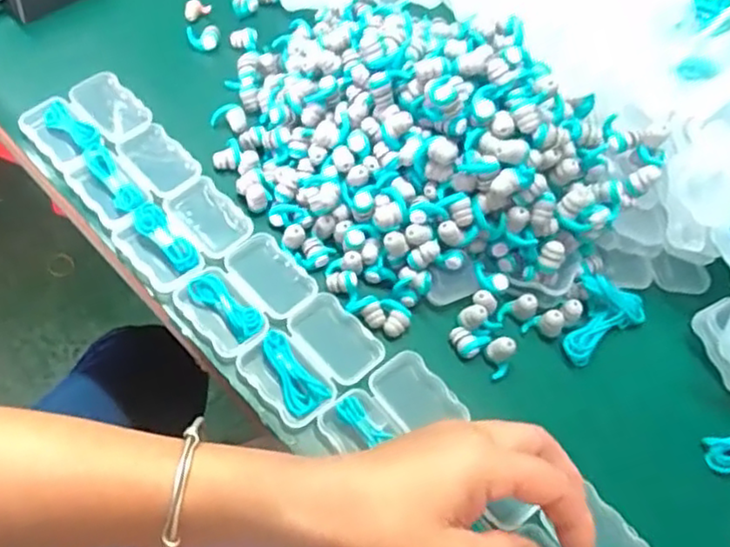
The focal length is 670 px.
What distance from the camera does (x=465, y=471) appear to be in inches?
11.00

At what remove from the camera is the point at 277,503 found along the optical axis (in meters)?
0.271

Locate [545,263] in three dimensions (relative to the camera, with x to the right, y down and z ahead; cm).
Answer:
(10.3, -0.4, 42.8)

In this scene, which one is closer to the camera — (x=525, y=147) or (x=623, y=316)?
(x=525, y=147)

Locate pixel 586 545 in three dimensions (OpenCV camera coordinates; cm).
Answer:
(9.3, 11.9, 30.5)

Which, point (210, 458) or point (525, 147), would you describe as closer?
point (210, 458)

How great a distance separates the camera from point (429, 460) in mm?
285

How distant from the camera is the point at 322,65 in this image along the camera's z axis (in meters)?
0.446

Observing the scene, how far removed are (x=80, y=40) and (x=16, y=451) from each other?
0.344 metres

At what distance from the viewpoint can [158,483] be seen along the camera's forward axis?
0.894 ft

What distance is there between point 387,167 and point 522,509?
0.208 meters

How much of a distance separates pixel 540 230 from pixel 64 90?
323 mm

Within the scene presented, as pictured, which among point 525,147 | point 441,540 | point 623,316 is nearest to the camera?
point 441,540

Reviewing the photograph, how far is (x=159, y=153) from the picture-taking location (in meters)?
0.442

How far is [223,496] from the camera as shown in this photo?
0.890 feet

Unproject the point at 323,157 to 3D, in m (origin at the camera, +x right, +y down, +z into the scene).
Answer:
(-0.029, -0.072, 0.435)

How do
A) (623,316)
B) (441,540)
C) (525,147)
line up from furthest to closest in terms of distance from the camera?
(623,316) → (525,147) → (441,540)

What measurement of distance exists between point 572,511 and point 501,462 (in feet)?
0.140

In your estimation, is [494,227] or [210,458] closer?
[210,458]

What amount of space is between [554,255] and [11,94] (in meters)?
0.368

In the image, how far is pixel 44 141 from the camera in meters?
0.427

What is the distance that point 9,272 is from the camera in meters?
1.138

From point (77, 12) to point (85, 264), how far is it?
28.83 inches
